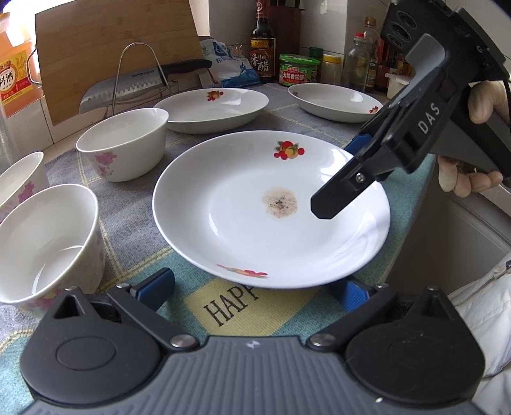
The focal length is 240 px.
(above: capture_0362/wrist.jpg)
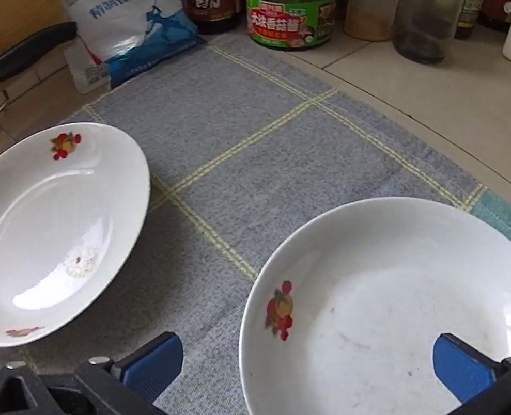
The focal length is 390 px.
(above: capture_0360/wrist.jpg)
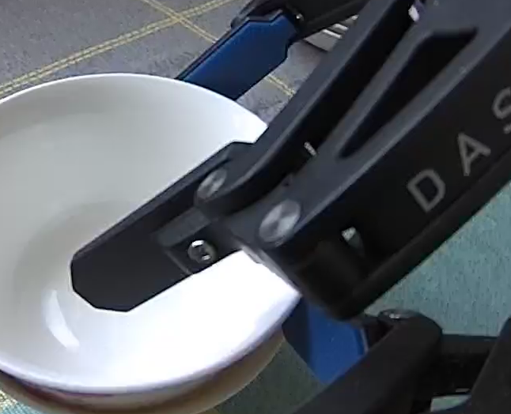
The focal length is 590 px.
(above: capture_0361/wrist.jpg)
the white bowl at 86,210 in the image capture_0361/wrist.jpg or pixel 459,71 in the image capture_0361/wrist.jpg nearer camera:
Pixel 459,71 in the image capture_0361/wrist.jpg.
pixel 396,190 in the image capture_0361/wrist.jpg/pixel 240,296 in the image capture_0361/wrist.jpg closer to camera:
Pixel 396,190 in the image capture_0361/wrist.jpg.
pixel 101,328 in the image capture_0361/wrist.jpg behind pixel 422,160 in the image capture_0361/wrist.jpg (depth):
0.088 m.
